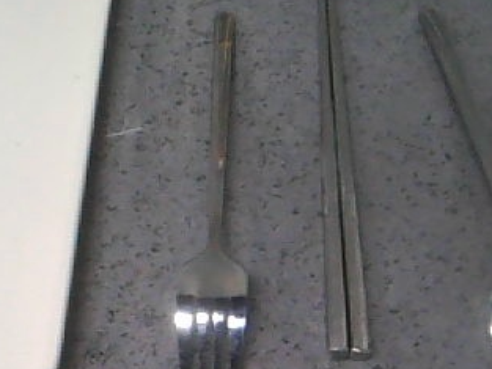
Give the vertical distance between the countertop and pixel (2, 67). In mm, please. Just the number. 0
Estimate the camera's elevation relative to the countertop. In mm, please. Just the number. 238
